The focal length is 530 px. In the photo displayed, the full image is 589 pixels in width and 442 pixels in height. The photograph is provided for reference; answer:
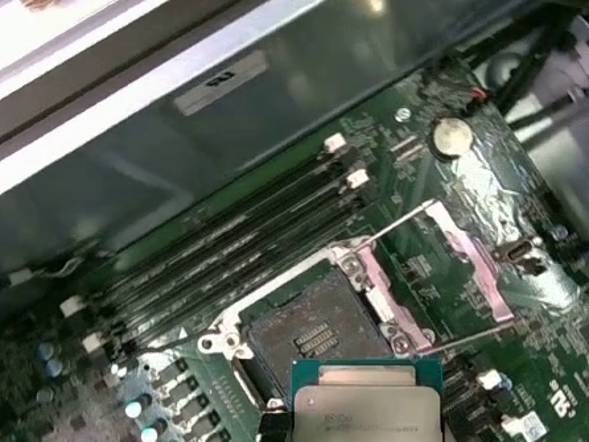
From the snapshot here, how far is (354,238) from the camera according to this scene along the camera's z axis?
26.3 cm

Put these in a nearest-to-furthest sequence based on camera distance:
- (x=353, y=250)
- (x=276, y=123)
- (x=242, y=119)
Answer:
1. (x=242, y=119)
2. (x=276, y=123)
3. (x=353, y=250)

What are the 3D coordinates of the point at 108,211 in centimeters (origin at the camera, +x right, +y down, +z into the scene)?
(-7.4, -0.4, 21.7)

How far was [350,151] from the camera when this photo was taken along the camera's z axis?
255mm

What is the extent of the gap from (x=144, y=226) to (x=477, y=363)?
0.565 ft

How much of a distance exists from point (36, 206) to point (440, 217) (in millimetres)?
180

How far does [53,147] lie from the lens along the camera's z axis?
122 mm

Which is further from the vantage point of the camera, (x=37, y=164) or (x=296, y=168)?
(x=296, y=168)

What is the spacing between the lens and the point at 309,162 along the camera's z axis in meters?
0.265

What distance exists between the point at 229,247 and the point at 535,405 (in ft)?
0.570

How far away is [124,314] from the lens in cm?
26.6

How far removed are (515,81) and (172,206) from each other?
7.52 inches

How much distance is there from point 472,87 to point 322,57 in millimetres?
116

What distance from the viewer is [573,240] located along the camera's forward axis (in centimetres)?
25.8

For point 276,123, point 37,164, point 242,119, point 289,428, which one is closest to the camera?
point 37,164

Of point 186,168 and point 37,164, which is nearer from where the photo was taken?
point 37,164

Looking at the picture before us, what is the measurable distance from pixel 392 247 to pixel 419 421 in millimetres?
126

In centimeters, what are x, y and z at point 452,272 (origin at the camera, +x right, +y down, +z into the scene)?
(8.0, 2.6, 26.0)

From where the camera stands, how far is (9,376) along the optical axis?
0.887ft

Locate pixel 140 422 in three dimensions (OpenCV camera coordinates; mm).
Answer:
(-76, 100, 263)

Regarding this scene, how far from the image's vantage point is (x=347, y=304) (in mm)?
258

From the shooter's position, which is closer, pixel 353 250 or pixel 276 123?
pixel 276 123

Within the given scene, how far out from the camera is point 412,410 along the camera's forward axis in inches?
5.79
